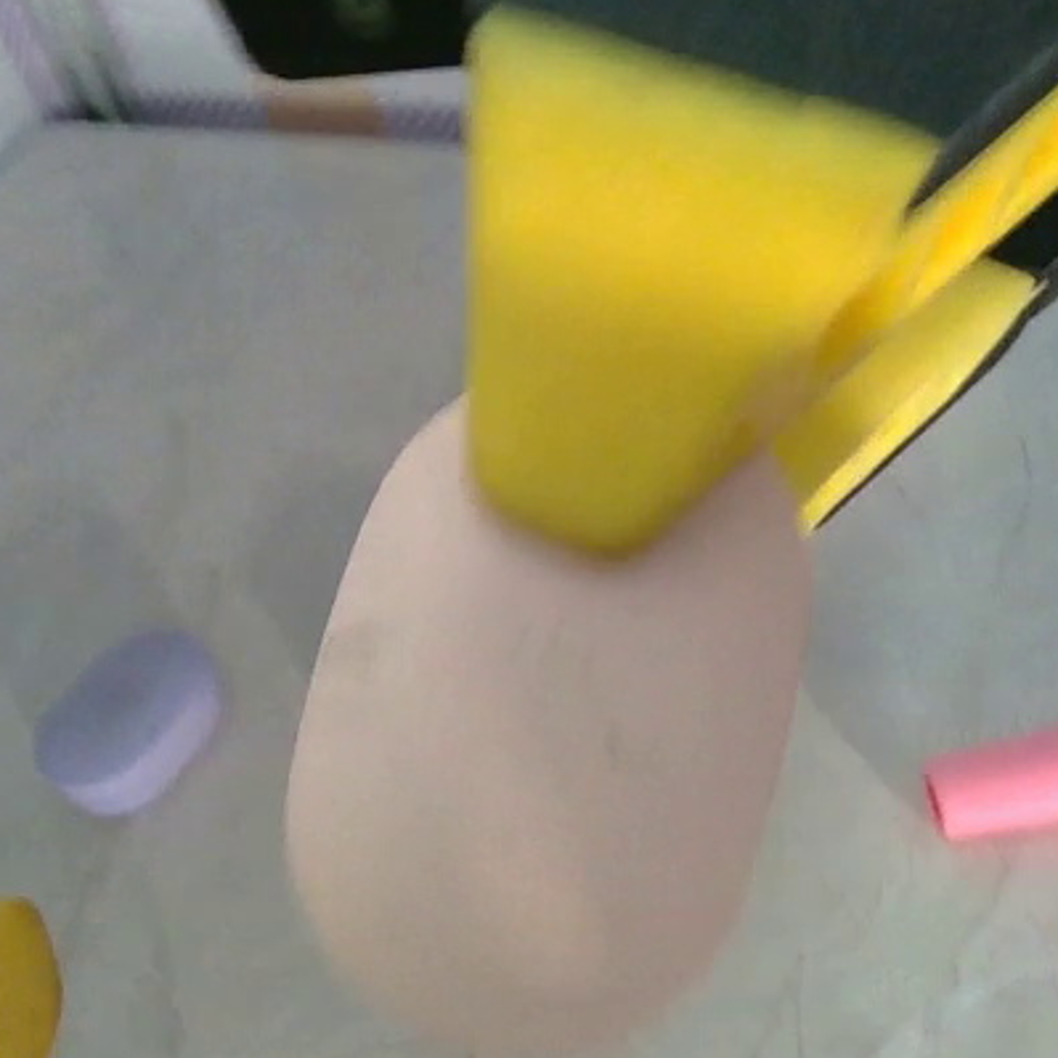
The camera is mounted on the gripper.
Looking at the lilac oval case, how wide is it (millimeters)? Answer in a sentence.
The span of the lilac oval case from edge to edge is 58 mm.
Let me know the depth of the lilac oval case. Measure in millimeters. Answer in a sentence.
In this image, the depth of the lilac oval case is roughly 314 mm.
